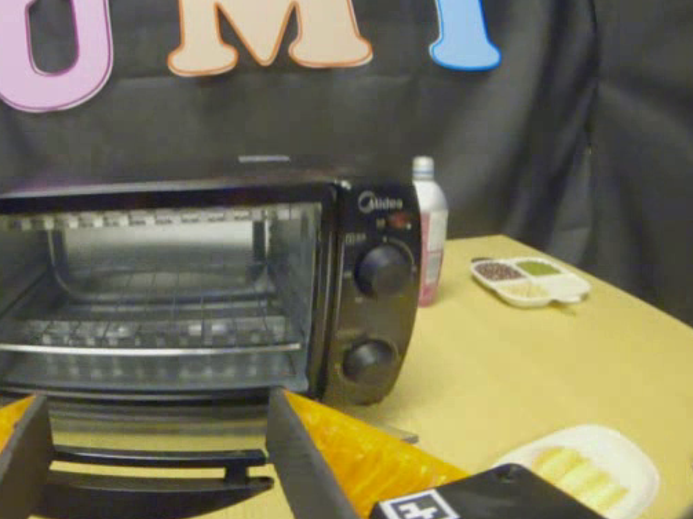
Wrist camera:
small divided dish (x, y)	(529, 278)
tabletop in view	Yes
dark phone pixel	No dark phone visible
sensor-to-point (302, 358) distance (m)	0.326
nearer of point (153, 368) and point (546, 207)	point (153, 368)
